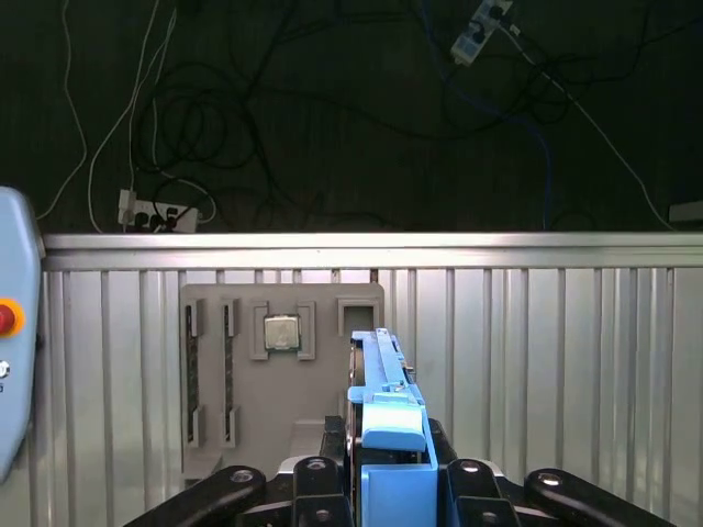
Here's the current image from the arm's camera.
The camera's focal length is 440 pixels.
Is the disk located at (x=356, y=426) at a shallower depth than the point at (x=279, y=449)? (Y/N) Y
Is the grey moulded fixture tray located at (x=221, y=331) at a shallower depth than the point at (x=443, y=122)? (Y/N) Y
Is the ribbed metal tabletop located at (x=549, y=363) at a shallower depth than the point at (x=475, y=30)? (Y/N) Y
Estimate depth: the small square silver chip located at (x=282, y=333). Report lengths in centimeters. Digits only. 43.2
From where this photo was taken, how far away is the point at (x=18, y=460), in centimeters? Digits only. 44.8
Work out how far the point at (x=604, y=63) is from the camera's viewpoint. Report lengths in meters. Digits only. 1.294
